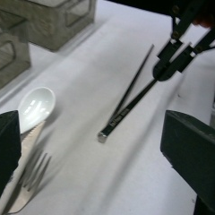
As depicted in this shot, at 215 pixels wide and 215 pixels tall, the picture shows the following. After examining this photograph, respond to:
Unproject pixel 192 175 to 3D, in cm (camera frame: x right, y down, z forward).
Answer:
(3.4, 2.8, 8.6)

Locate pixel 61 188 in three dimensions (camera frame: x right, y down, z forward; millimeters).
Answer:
(-45, 79, 185)

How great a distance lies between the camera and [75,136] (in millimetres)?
226

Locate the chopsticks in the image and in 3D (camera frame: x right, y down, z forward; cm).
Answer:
(132, 104), at (3.1, -0.4, 26.8)

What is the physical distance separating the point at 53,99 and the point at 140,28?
0.29 m

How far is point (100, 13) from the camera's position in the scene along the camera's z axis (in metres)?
0.46

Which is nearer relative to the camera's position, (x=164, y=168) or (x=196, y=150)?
(x=196, y=150)

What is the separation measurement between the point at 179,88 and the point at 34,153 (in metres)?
0.23

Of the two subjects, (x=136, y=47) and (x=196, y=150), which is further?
(x=136, y=47)

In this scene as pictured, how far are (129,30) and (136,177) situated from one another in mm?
317

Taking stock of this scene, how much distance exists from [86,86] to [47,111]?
0.08 meters

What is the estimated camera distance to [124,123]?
0.25 meters

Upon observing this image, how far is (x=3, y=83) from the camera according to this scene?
251mm

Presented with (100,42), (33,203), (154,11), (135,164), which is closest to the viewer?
(33,203)

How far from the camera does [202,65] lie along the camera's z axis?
36.4 centimetres

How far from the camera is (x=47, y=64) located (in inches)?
12.09

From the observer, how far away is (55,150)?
0.21 meters

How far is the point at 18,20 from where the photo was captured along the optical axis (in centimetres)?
24.8
